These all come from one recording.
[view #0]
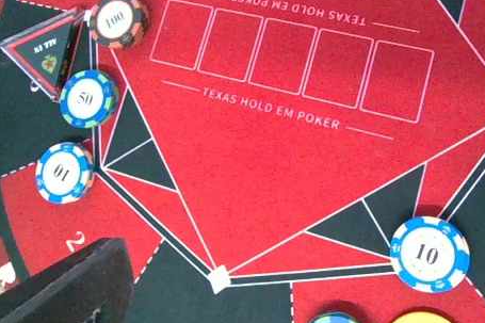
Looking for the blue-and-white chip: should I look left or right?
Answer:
right
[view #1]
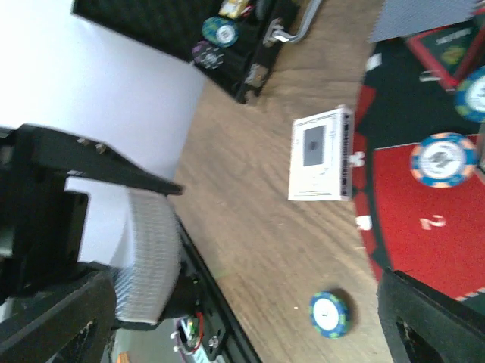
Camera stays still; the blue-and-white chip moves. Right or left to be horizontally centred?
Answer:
left
